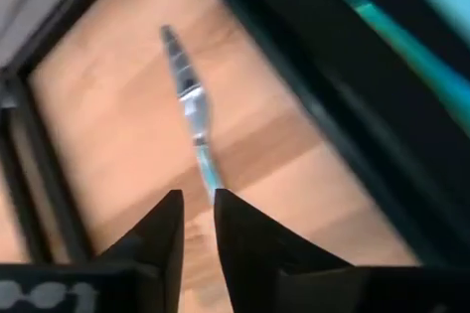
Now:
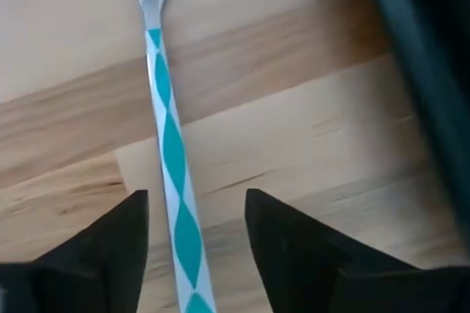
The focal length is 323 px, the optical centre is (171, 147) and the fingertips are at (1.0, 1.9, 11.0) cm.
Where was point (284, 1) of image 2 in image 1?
[271, 114]
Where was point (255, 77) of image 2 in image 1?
[264, 161]
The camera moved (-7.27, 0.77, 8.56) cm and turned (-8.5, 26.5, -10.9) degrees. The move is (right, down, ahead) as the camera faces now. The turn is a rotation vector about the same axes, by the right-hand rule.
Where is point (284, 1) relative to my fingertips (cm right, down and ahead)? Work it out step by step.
Match in image 1: (271, 114)
Lens distortion: small
With the camera's turn undone = (271, 114) rotated by (8.5, -26.5, 10.9) degrees = (128, 71)
Shift in x = 128 - 284 = -156 px
Pixels from centre = 128 - 171 = -43 px
Depth = (focal length * move right - pixels from centre * move ahead) / shift = (323 * (-7.27) - (-43) * 8.56) / (-156) = (-2348.21 - (-368.08)) / (-156) = -1980.13 / (-156) = 12.7 cm
Right of the camera = (x - centre x) * depth / focal length = (284 - 171) * 12.7 / 323 = 4.4 cm
Down from the camera = (y - centre y) * depth / focal length = (1 - 147) * 12.7 / 323 = -5.7 cm
From the fingertips = (right, down, depth) - fingertips = (4.4, -5.7, 12.7) - (1.0, 1.9, 11.0) = (3.4, -7.6, 1.7) cm
Would the fingertips close on that exact spot? no
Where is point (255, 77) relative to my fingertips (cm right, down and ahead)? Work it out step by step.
Match in image 1: (264, 161)
Lens distortion: small
With the camera's turn undone = (264, 161) rotated by (8.5, -26.5, 10.9) degrees = (113, 115)
Shift in x = 113 - 255 = -142 px
Pixels from centre = 113 - 171 = -58 px
Depth = (focal length * move right - pixels from centre * move ahead) / shift = (323 * (-7.27) - (-58) * 8.56) / (-142) = (-2348.21 - (-496.48)) / (-142) = -1851.73 / (-142) = 13.0 cm
Right of the camera = (x - centre x) * depth / focal length = (255 - 171) * 13.0 / 323 = 3.4 cm
Down from the camera = (y - centre y) * depth / focal length = (77 - 147) * 13.0 / 323 = -2.8 cm
From the fingertips = (right, down, depth) - fingertips = (3.4, -2.8, 13.0) - (1.0, 1.9, 11.0) = (2.4, -4.7, 2.0) cm
Would the fingertips close on that exact spot? no
